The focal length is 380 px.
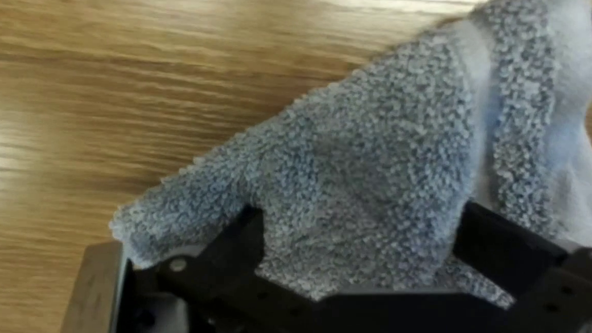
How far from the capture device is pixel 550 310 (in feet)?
0.268

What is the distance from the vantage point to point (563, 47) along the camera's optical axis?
127 mm

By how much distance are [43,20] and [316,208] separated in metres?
0.127

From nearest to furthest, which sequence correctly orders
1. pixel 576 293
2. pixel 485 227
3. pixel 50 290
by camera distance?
pixel 576 293
pixel 485 227
pixel 50 290

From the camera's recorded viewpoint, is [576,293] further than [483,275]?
No

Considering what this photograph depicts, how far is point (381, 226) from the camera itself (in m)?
0.149

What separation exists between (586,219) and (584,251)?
3.8 centimetres

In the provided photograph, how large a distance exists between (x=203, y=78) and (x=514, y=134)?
117 mm

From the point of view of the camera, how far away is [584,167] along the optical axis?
0.144 meters

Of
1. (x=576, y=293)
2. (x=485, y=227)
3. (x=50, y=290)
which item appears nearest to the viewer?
(x=576, y=293)

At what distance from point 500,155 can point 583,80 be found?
35 millimetres

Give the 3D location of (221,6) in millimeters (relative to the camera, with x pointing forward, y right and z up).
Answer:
(140, -28, 59)

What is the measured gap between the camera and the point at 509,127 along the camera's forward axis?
0.448ft

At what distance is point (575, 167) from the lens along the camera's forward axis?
5.62 inches

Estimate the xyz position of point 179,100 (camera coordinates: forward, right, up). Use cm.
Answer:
(14.9, -4.6, 2.6)

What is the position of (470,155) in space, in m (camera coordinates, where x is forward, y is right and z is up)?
(0.139, 0.064, 0.004)

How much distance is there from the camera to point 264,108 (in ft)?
0.486

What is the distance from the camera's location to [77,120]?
5.95 inches

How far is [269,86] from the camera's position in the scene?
0.480ft

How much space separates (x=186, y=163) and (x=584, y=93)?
5.83 inches

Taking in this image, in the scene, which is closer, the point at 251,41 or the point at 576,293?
the point at 576,293

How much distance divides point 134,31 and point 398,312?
0.132 metres

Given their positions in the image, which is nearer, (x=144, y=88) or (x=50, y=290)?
(x=144, y=88)
